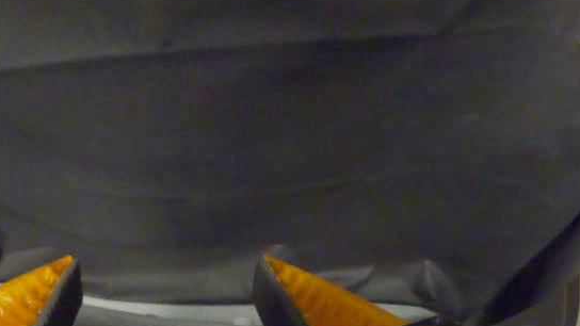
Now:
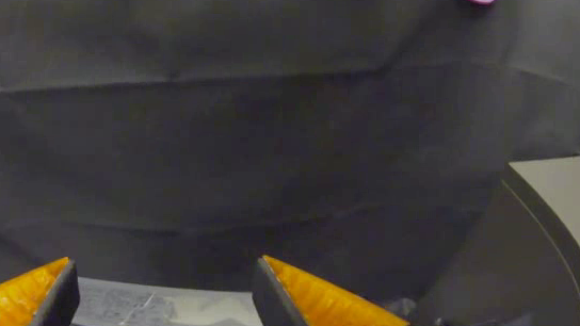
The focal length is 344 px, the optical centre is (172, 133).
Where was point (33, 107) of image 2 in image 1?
[3, 90]
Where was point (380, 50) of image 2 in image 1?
[440, 15]
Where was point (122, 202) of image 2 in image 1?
[124, 180]
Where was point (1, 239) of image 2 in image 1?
[8, 212]
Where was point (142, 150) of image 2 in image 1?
[138, 131]
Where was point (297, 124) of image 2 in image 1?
[330, 99]
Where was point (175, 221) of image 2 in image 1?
[186, 196]
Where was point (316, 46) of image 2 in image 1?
[360, 6]
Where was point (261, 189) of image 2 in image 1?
[283, 166]
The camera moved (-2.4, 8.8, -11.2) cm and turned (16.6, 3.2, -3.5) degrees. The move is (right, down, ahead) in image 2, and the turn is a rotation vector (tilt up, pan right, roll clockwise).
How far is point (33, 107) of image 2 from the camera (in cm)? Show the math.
In image 1: (3, 90)
Lens distortion: too large to triangulate
Depth by eye: about 51.6 cm
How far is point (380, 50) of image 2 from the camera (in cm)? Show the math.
In image 1: (440, 15)
Lens distortion: too large to triangulate
Depth by eye: about 39.8 cm
